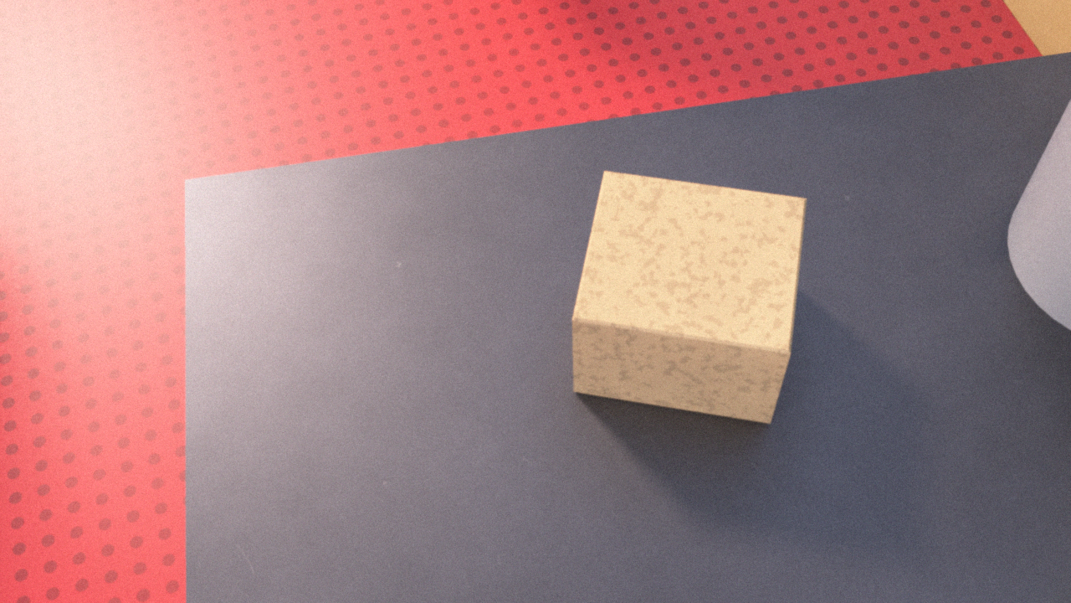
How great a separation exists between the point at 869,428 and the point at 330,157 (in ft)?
0.74

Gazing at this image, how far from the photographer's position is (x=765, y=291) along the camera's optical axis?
0.37m

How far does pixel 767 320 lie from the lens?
366 mm

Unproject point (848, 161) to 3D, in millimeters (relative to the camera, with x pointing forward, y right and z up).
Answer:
(458, 118, 53)

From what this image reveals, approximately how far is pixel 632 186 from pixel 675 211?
0.66 inches

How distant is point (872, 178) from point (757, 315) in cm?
11.5

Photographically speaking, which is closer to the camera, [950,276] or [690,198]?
[690,198]

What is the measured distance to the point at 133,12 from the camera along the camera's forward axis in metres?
0.52

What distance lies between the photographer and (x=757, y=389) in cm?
38.3

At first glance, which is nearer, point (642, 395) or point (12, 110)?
point (642, 395)

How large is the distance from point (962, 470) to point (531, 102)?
0.21m

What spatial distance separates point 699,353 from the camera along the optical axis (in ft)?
1.22

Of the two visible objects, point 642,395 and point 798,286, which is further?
point 798,286

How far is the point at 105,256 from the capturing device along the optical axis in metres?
0.45

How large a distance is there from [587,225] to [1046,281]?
6.29 inches

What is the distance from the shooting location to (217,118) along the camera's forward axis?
484mm

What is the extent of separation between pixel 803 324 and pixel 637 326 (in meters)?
0.08

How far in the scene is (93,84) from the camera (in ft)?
1.63

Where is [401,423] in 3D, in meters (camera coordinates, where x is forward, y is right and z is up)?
(0.406, -0.045, -0.041)

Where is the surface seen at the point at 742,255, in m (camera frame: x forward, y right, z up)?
(0.379, 0.065, 0.015)

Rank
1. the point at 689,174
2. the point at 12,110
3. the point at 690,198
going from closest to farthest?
the point at 690,198
the point at 689,174
the point at 12,110

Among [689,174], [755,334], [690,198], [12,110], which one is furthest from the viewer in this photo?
[12,110]

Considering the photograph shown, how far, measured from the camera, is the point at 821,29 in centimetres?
49.7
